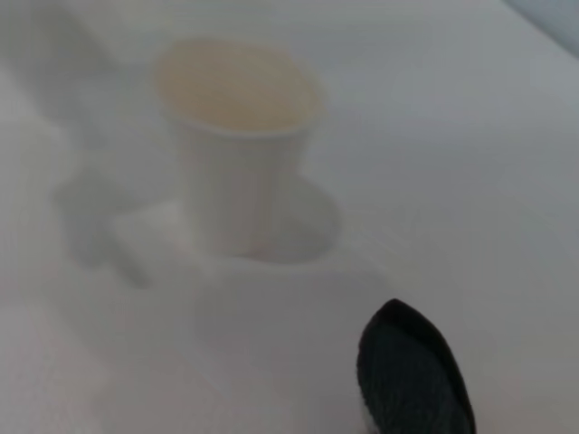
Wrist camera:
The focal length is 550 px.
Which is farther out, the spot at column 350, row 120 or the spot at column 399, row 45?
The spot at column 399, row 45.
From where this photo was taken, how far away is the spot at column 13, row 182? Answer in inches.
Estimated at 11.1 inches.
What's the camera depth reading for the spot at column 535, row 377? Answer in inches.
About 9.9 inches.
Depth to the spot at column 554, row 295, please. Answer in inches.
About 11.4 inches.
Tell me how far into the scene the spot at column 49, row 250 sits, measured from the camera. Answer in inches.
Its depth is about 10.1 inches.
how far away is the spot at column 539, row 344 from the camera in this shot
Answer in inches.
Roughly 10.4 inches.
